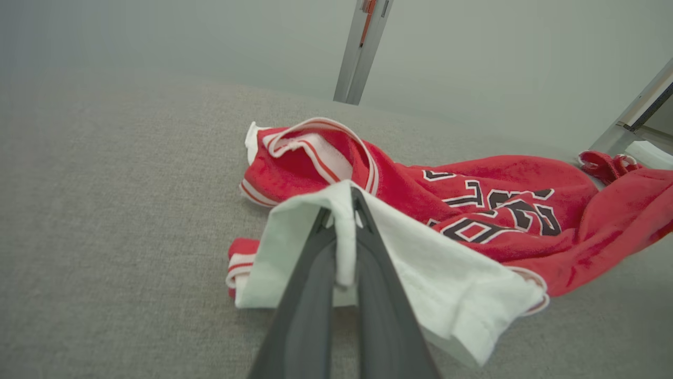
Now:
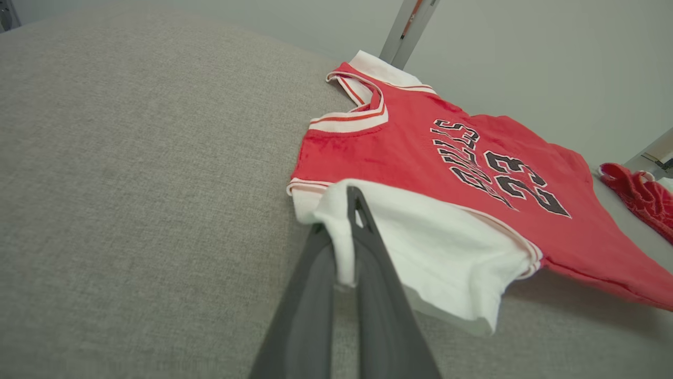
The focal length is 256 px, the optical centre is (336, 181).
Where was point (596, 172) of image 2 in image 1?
[576, 162]
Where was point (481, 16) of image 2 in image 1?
[433, 21]
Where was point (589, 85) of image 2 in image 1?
[549, 71]
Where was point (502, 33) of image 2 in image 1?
[456, 35]
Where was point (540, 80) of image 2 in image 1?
[502, 74]
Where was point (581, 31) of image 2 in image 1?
[532, 21]
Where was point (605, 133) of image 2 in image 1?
[574, 114]
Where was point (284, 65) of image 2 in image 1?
[226, 113]
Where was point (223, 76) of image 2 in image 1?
[150, 145]
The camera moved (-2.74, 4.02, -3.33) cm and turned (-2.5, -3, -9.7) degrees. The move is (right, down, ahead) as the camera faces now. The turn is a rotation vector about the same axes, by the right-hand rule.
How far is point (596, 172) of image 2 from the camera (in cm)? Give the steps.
In image 1: (576, 162)
Lens distortion: too large to triangulate
Estimated depth ≈ 46.4 cm
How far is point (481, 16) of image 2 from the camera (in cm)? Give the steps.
In image 1: (433, 21)
Lens distortion: small
Corrected for the turn = (433, 21) rotated by (2.5, 3, 9.7) degrees = (480, 22)
Shift in y = 22 − 16 = 6 px, too small to triangulate
Estimated depth ≈ 61.0 cm
